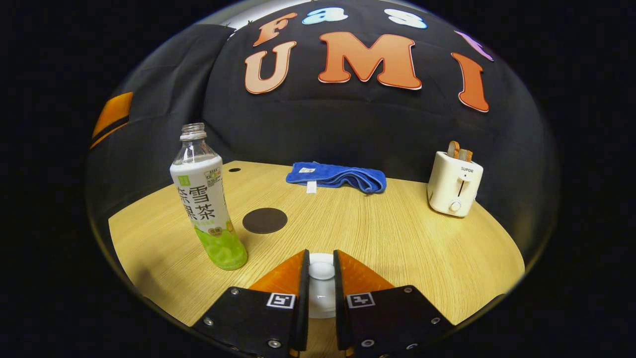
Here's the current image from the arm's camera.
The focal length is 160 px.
[request] Is the separation between the point at 208,201 and the camera under 70 millimeters? (Y/N)
[reply] N.
[request] What's the camera depth reading for the point at 229,81 in millimetres?
[reply] 536
[request] I need the actual distance from the point at 208,201 to the point at 229,81, not the on-screen one. Give it in millimetres.
[reply] 816
[request] What distance separates the point at 284,65 from the point at 373,117 in millimetres?
[reply] 418
[request] Let me know the depth of the point at 331,246. Give it in millimetres.
[reply] 225
[request] depth from camera for the point at 284,65
Give it in millimetres.
[reply] 442
[request] the point at 373,117 further from lens than the point at 437,221
(Y/N)
[reply] Y.
[request] Find the distance between the point at 401,82 and the camera. Give it in millimetres.
[reply] 341
